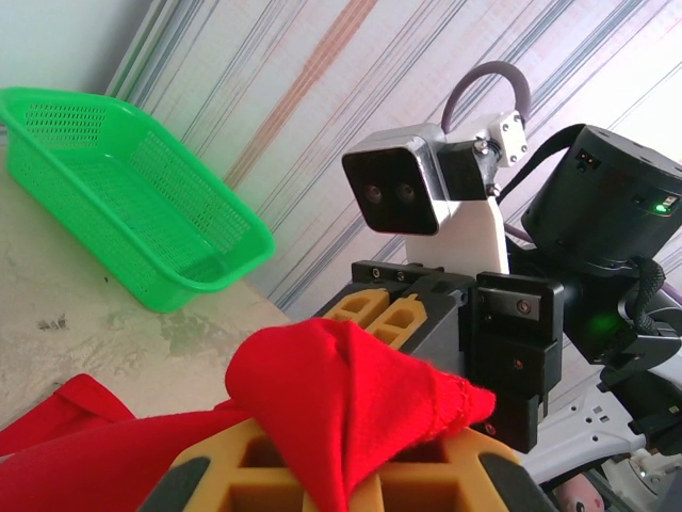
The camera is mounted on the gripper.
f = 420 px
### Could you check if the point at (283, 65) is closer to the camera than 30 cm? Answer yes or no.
No

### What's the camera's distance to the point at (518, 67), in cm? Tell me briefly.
61.9 cm from the camera.

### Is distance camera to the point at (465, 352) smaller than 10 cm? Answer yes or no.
No

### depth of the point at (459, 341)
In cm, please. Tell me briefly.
Depth: 16.9 cm.

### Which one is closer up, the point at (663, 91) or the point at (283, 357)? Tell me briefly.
It looks like the point at (283, 357) is nearer.

